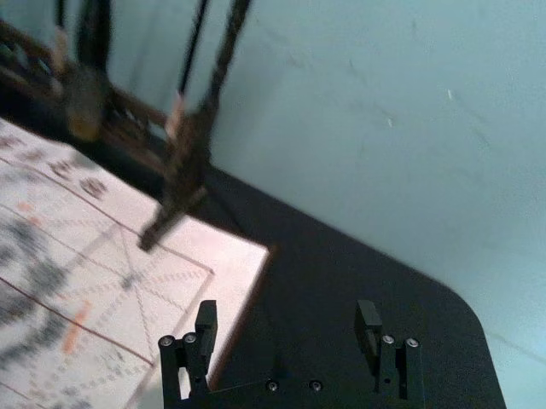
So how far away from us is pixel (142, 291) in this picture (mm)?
274 millimetres

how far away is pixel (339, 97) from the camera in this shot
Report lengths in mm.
366 millimetres

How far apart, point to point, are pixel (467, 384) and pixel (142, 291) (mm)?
318 millimetres

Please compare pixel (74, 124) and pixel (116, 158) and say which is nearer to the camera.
Pixel (74, 124)

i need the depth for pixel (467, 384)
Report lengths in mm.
324 millimetres

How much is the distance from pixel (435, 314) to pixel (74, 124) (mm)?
423 millimetres

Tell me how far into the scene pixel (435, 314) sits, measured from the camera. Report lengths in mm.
383 millimetres

